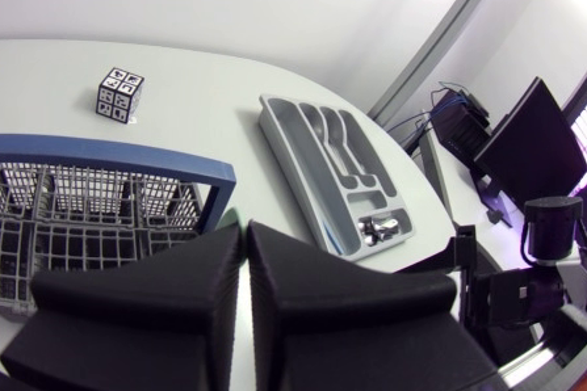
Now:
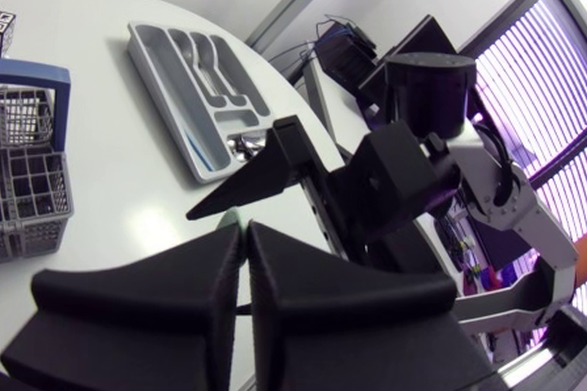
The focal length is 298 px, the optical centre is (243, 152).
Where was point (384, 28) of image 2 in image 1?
[493, 92]
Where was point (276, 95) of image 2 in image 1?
[402, 174]
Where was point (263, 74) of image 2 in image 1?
[389, 151]
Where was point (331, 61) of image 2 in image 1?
[447, 131]
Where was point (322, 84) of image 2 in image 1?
[439, 158]
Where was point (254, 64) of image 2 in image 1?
[380, 142]
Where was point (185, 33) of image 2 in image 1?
[315, 108]
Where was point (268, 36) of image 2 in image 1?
[390, 109]
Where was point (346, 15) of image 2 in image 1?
[458, 79]
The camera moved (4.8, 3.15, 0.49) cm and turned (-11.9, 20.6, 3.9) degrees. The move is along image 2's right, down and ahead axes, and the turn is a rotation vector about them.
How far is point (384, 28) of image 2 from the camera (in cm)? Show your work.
In image 1: (493, 92)
Lens distortion: too large to triangulate
Estimated depth ≈ 184.5 cm
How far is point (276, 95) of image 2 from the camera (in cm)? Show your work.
In image 1: (402, 174)
Lens distortion: too large to triangulate
Estimated depth ≈ 85.8 cm
